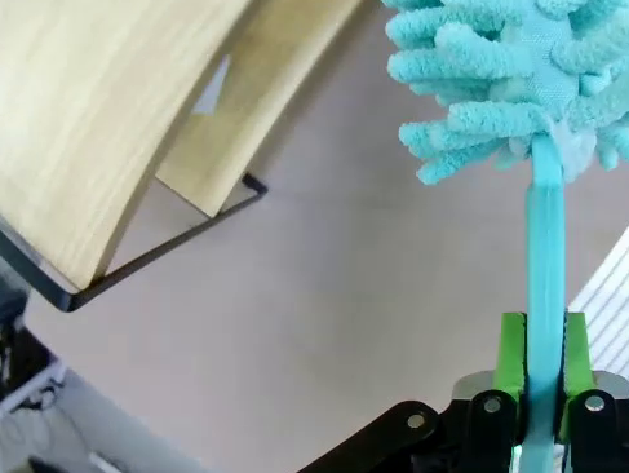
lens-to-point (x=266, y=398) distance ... 21in
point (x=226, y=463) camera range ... 21in
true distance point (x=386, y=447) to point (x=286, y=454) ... 20in
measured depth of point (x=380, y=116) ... 19in
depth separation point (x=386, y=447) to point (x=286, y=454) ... 17in
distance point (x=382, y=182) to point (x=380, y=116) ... 3in
